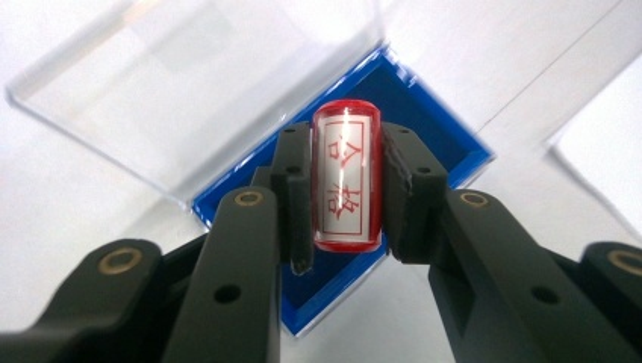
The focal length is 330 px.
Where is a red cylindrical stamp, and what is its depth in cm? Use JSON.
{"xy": [345, 123], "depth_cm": 10.2}
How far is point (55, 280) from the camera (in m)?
0.17
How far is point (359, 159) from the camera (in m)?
0.10
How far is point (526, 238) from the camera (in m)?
0.07
